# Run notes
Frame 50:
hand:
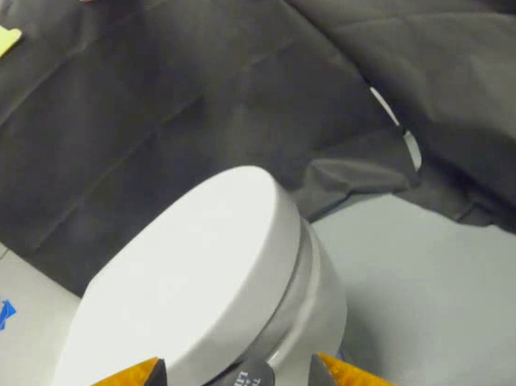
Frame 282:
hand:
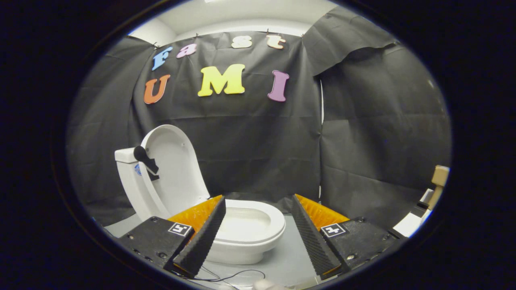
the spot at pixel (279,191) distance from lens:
110 centimetres.
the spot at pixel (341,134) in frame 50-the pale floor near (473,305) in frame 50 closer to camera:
The pale floor near (473,305) in frame 50.
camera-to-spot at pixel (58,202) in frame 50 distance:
83 centimetres.
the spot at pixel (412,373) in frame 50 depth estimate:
36 centimetres.
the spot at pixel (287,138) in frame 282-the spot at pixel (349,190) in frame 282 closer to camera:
The spot at pixel (349,190) in frame 282.
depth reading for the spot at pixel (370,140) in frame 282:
48 centimetres.
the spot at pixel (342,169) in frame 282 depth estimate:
68 centimetres.
